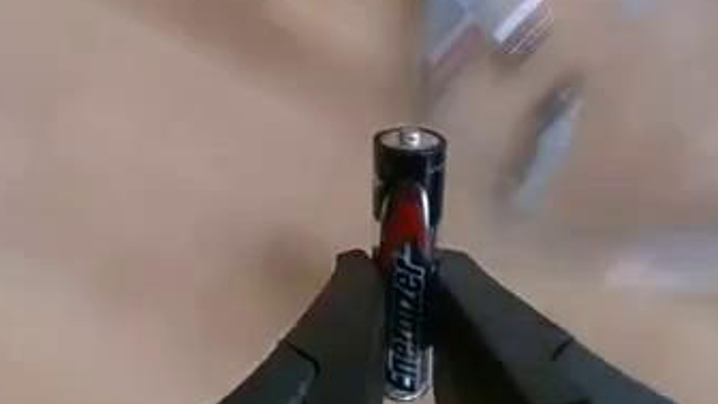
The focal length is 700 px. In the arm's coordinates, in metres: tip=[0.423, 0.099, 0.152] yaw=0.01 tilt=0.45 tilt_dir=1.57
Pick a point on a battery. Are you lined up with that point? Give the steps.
Battery: pixel (407, 255)
Spot straight below the gripper: (363, 255)
Offset right in the image: about -0.001 m
Offset up in the image: about 0.005 m
Image right, in the arm's axes = (cos(yaw), sin(yaw)) = (cos(0.01), sin(0.01)) = (1.000, 0.010)
Image up, in the arm's axes = (-sin(yaw), cos(yaw)) = (-0.010, 1.000)
Move = offset right * image right + offset up * image up = -0.001 * (1.000, 0.010) + 0.005 * (-0.010, 1.000) = (-0.001, 0.005) m
Target = tip + move = (0.423, 0.099) + (-0.001, 0.005) = (0.422, 0.104) m
Distance to move = sqrt((-0.001)^2 + 0.005^2) = 0.005 m
Lined up (within 0.02 m)? 0.005 < 0.02, so yes
